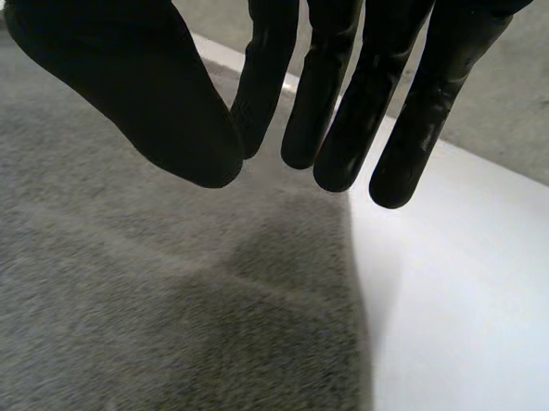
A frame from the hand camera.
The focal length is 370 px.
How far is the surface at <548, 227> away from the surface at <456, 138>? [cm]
about 23 centimetres
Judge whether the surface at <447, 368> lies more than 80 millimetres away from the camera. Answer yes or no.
yes
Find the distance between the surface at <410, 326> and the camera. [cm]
about 21 centimetres
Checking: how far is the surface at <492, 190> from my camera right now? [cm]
about 46 centimetres
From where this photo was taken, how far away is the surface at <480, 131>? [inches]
about 23 inches
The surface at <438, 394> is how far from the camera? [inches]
about 7 inches
